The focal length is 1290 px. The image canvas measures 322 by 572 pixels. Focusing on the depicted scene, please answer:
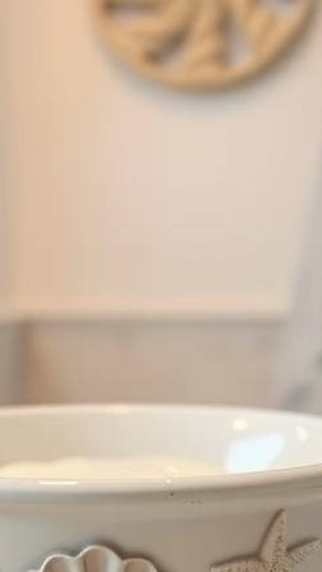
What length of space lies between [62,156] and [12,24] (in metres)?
0.19

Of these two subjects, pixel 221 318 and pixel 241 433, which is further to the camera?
pixel 221 318

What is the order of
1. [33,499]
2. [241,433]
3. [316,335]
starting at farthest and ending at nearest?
1. [316,335]
2. [241,433]
3. [33,499]

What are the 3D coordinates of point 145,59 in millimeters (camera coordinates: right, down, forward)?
(-18, -276, 1566)

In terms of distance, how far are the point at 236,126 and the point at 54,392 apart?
16.0 inches

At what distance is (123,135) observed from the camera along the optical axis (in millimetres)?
1610

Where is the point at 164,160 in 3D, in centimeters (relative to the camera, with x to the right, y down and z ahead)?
(0, -16, 160)

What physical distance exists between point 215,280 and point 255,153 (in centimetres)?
16

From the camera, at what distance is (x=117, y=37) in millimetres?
1574

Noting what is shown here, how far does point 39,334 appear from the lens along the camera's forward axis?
1.64 m

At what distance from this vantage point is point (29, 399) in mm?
1654

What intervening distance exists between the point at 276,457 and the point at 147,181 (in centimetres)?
81

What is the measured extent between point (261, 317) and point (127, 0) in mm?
421

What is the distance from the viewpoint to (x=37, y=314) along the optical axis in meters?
1.63

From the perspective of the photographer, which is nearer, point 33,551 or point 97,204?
point 33,551

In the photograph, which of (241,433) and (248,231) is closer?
(241,433)

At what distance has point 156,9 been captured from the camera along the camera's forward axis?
1563 millimetres

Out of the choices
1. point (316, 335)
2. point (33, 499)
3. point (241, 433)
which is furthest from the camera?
point (316, 335)

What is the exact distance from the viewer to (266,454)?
85cm

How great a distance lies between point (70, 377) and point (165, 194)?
0.86 feet

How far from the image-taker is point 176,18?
1.54 meters

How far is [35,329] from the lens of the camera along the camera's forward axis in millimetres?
1640

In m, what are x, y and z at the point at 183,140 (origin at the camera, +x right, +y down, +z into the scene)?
(0.03, -0.18, 1.59)
